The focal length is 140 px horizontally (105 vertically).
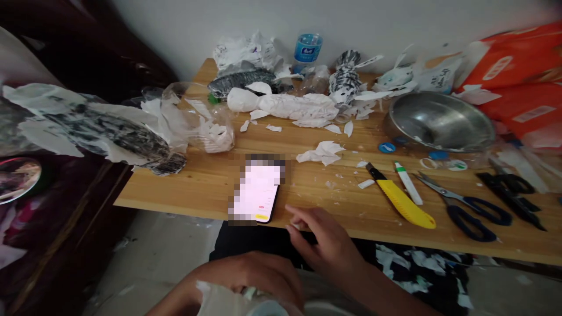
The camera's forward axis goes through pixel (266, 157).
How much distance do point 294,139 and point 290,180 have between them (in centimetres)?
12.7

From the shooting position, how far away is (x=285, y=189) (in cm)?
28.2

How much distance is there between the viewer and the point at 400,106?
0.331 m

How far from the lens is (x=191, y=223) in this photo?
814 millimetres

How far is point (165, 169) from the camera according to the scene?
27.1 cm

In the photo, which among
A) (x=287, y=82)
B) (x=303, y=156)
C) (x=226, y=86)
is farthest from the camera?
(x=287, y=82)

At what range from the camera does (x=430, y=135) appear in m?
0.335

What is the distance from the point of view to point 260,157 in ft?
1.039

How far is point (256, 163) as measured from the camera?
1.075 ft

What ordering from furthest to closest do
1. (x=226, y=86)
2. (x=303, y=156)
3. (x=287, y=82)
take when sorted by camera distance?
(x=287, y=82) > (x=226, y=86) > (x=303, y=156)

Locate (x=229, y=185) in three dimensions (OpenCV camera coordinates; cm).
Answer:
(-6.6, 6.7, 25.1)

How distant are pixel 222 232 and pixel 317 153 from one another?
379mm

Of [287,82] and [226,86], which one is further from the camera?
[287,82]

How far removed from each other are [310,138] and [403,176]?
0.214 m

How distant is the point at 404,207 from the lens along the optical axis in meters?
0.253

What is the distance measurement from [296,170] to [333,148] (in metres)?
0.096

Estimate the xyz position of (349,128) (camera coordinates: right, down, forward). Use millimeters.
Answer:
(202, -94, 339)

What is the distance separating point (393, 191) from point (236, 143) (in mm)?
340

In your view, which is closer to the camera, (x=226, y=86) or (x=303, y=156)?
(x=303, y=156)

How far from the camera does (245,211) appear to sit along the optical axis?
255mm

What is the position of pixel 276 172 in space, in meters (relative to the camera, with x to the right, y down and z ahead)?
(0.021, 0.041, 0.292)

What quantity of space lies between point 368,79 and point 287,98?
33.3cm
